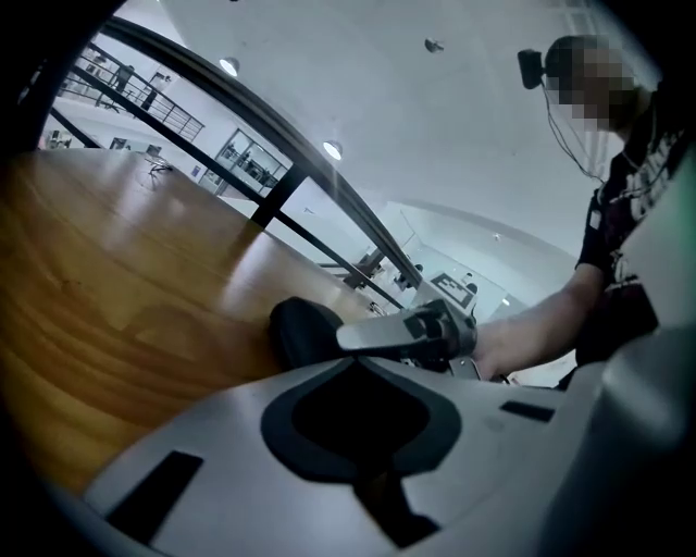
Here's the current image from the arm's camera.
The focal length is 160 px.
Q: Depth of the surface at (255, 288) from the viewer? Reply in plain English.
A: The depth of the surface at (255, 288) is 187 mm.
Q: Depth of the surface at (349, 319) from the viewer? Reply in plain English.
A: The depth of the surface at (349, 319) is 351 mm.
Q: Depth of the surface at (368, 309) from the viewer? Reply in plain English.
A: The depth of the surface at (368, 309) is 571 mm.
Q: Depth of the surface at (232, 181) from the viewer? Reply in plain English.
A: The depth of the surface at (232, 181) is 397 mm.
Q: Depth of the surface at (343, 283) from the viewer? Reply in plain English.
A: The depth of the surface at (343, 283) is 630 mm.
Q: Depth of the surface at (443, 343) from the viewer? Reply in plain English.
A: The depth of the surface at (443, 343) is 128 mm.
